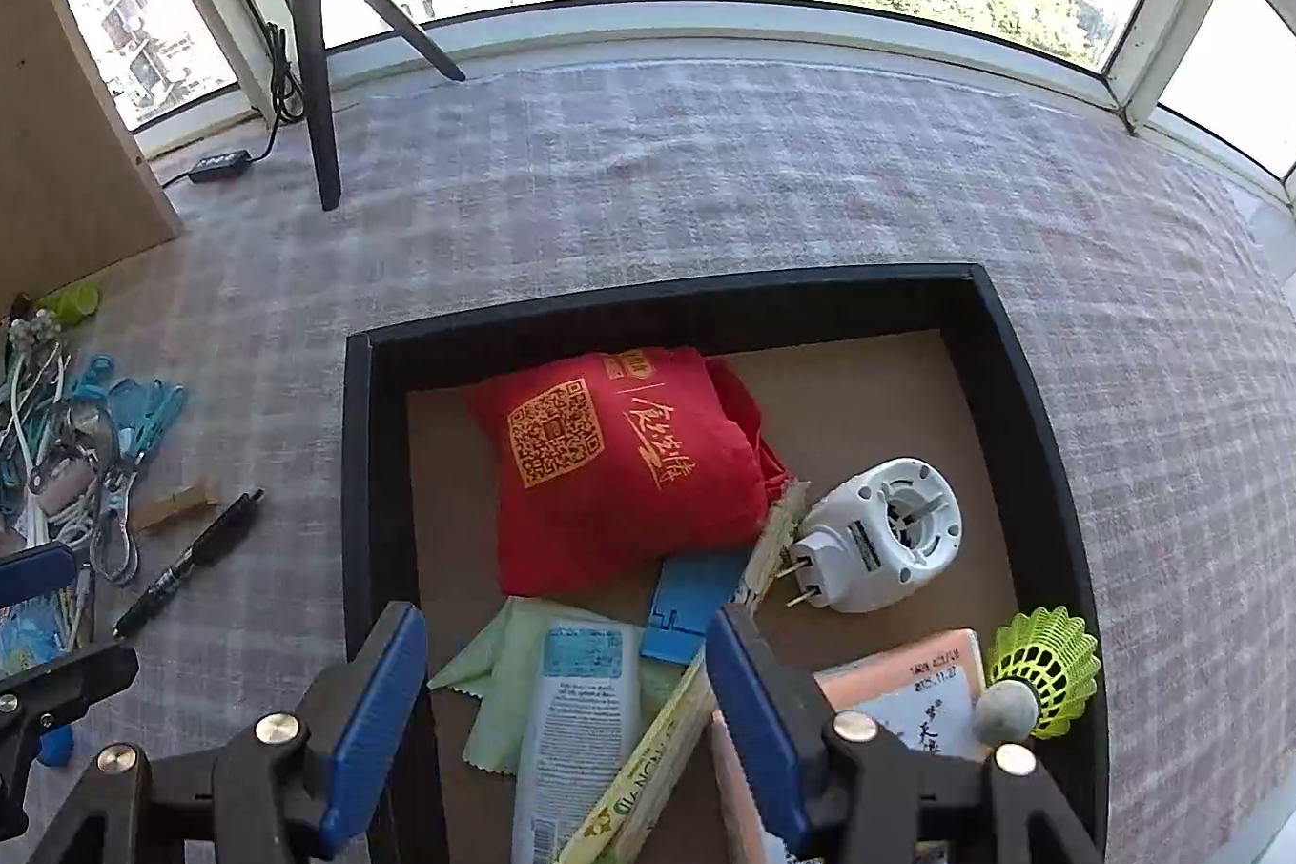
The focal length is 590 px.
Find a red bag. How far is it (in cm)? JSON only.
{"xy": [623, 459], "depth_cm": 21.7}
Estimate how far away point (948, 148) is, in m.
0.327
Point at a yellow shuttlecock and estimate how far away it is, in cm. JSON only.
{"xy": [1047, 652], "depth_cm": 16.7}
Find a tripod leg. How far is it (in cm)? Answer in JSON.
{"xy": [384, 3], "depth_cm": 28.9}
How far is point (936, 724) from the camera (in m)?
0.172
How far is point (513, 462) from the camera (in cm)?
22.9
